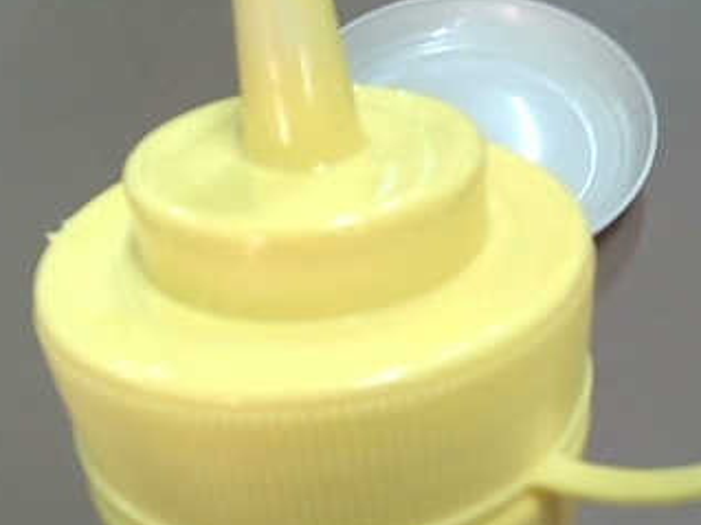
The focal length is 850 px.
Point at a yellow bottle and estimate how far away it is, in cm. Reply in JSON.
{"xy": [313, 326], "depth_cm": 7.3}
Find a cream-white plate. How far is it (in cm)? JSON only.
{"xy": [541, 80], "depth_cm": 49.2}
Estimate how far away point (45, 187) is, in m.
0.46
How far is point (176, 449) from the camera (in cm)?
7.2
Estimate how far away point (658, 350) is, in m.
0.41
